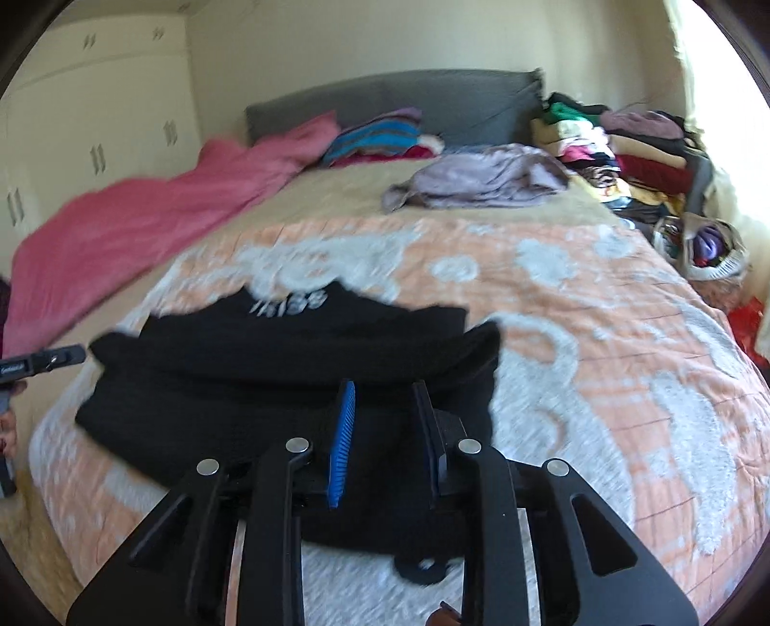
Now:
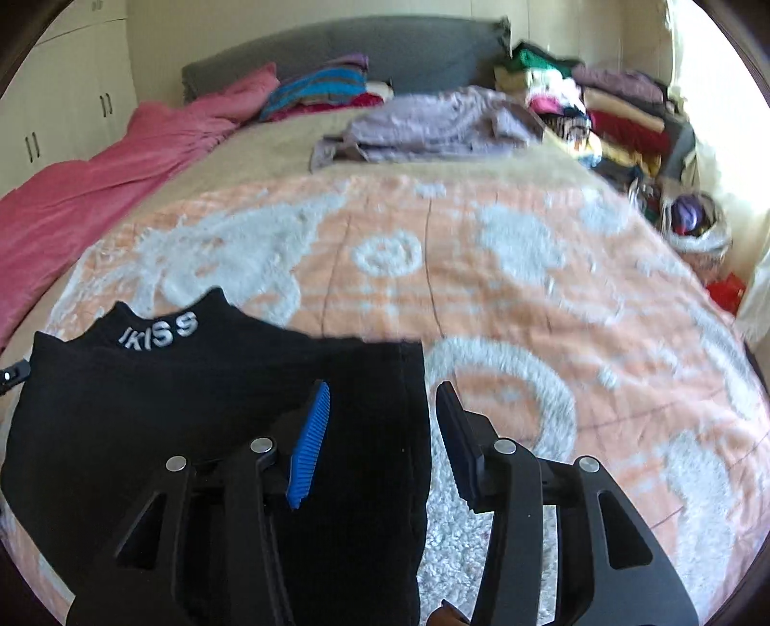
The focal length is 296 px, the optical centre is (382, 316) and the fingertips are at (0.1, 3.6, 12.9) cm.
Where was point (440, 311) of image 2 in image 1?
[490, 300]
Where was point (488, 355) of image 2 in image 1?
[521, 321]
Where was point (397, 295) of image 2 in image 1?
[461, 292]
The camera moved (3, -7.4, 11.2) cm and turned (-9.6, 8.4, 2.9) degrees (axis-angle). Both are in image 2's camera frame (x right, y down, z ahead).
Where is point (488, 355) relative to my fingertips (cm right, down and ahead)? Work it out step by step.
Same point in image 1: (521, 321)
Lens distortion: small
Corrected for the turn = (521, 321) rotated by (9.6, -8.4, -2.9) degrees = (471, 266)
Parallax in y = 266 − 355 = -89 px
Pixels from centre = 266 − 316 = -50 px
Depth = (focal length × move down − pixels from centre × move ahead) / parallax = (296 × (-7.4) − (-50) × 11.2) / (-89) = (-2190.4 − (-560)) / (-89) = -1630.4 / (-89) = 18.3 cm
Right of the camera ≈ 6.9 cm
Down from the camera ≈ 2.6 cm
Offset = (right, down, depth) − fingertips = (6.9, 2.6, 18.3) − (0.1, 3.6, 12.9) = (6.8, -1.0, 5.4) cm
Between the fingers? no
